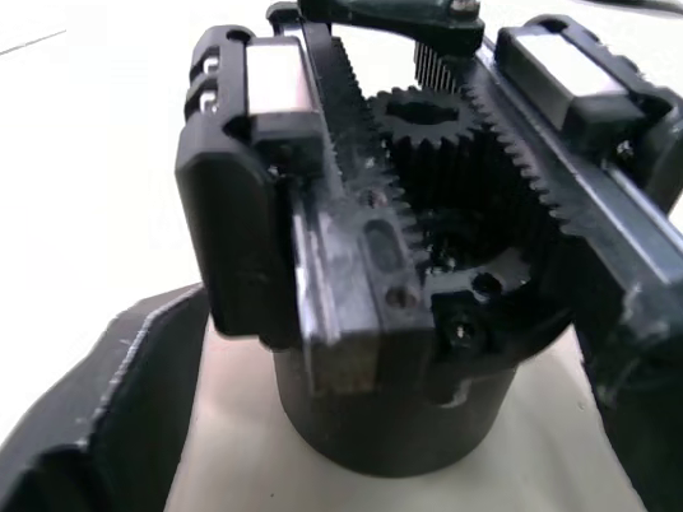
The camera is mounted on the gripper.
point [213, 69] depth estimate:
0.071 m
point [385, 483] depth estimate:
0.094 m
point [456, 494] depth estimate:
0.092 m
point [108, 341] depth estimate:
0.070 m
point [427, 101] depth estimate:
0.076 m
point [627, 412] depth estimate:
0.076 m
